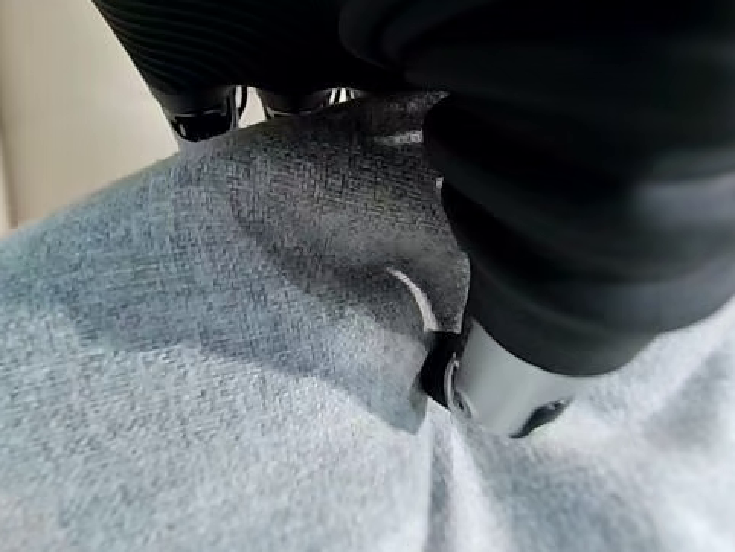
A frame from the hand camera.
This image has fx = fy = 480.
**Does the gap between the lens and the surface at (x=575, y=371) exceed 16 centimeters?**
No

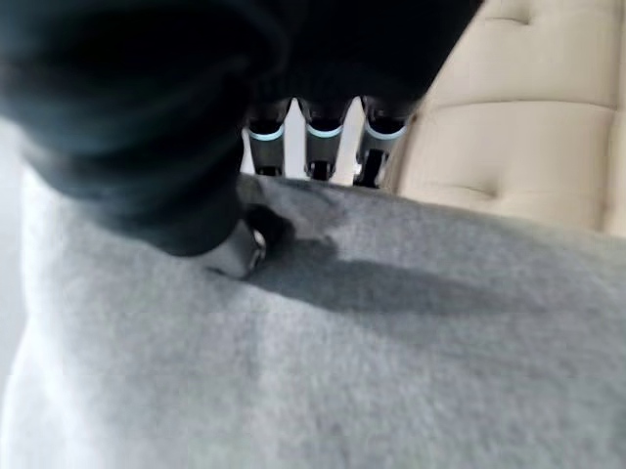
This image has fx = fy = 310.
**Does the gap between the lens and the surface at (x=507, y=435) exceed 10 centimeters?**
No

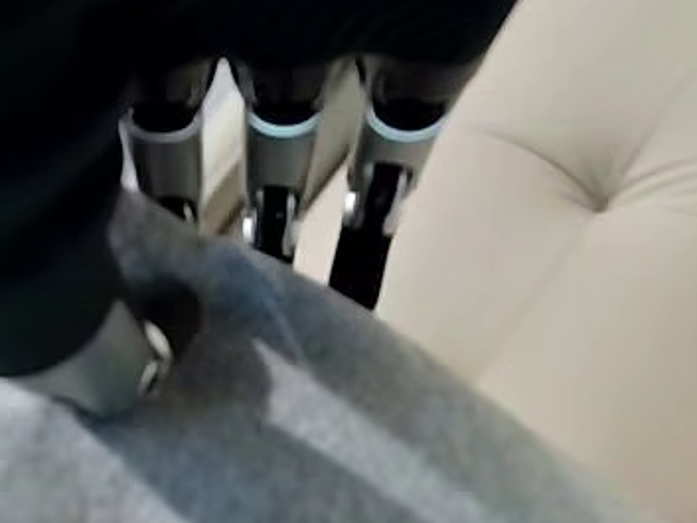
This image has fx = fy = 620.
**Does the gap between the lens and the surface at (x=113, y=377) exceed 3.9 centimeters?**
Yes

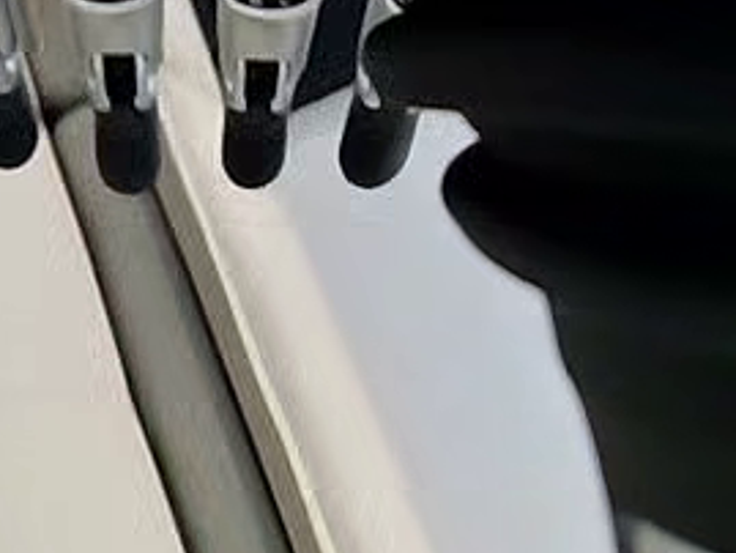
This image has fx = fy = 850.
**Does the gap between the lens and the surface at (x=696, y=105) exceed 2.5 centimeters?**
Yes

